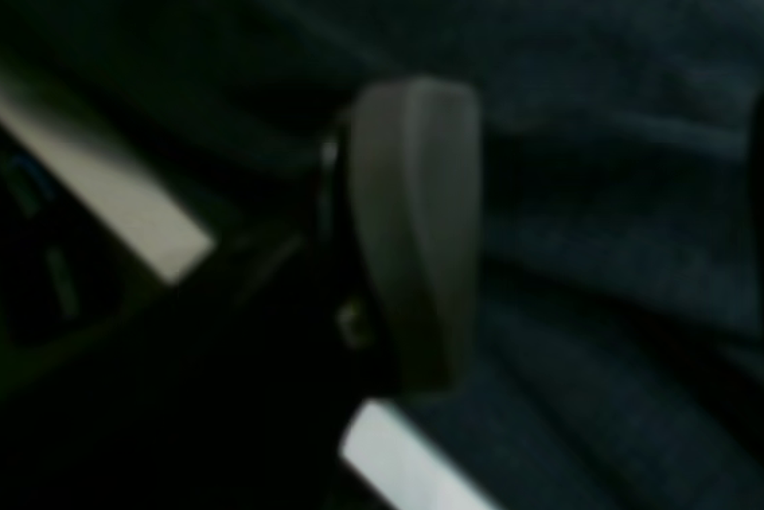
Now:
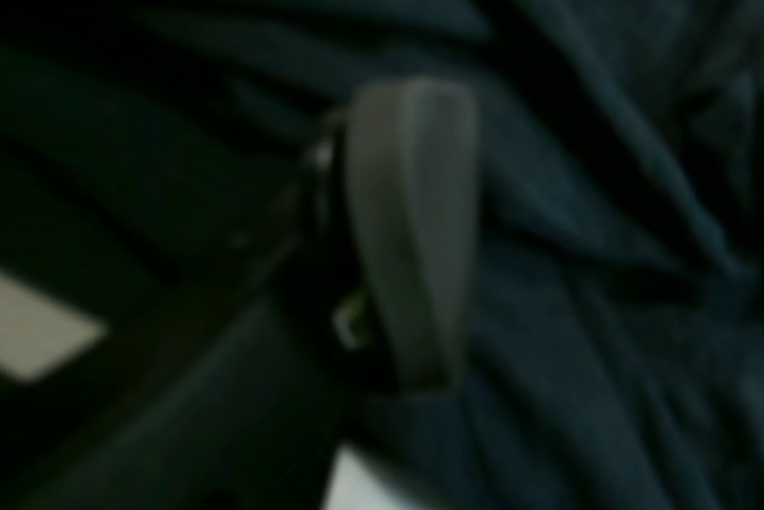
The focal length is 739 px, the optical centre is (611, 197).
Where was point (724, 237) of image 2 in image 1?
out of view
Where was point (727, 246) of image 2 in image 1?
out of view
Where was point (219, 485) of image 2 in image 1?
on the gripper
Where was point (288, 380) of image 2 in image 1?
on the gripper
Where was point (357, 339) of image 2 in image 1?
on the gripper
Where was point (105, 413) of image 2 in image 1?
on the gripper
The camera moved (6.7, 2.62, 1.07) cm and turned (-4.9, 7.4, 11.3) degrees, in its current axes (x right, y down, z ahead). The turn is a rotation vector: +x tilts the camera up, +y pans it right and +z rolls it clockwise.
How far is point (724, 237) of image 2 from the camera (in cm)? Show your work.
In image 1: out of view, so can't triangulate
Depth ~ 15.4 cm
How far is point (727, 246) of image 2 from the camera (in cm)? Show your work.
In image 1: out of view, so can't triangulate
Depth ~ 15.4 cm
